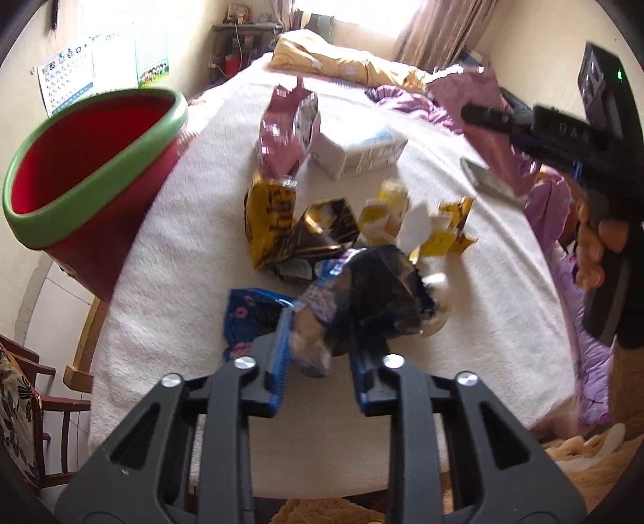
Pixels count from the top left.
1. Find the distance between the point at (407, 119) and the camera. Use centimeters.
39.3
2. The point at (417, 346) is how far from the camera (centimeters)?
16.4
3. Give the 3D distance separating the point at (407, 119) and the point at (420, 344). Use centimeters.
39.9
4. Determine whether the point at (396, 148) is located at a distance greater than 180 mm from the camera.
Yes
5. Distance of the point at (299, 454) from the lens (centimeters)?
10.9
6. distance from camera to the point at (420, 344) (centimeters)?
16.5
